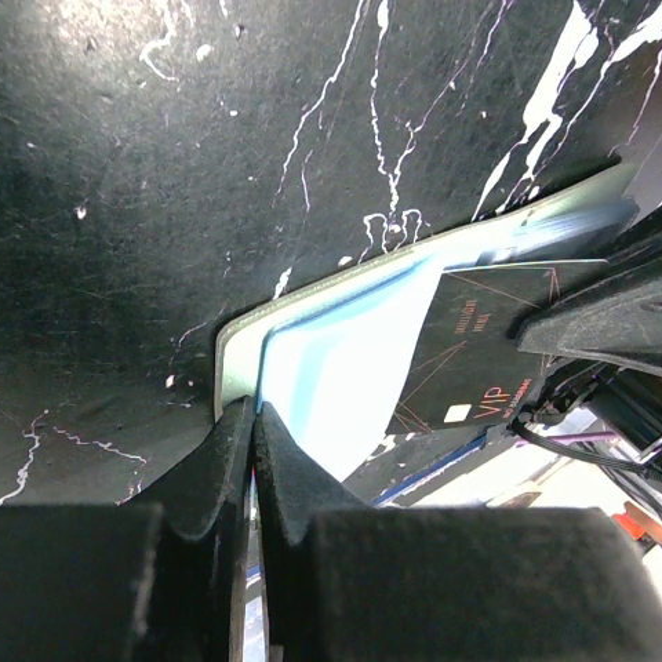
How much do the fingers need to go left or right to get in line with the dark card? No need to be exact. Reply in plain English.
Estimate: 8 cm right.

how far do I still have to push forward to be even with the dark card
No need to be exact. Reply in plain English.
Roughly 3 cm ahead of the tips.

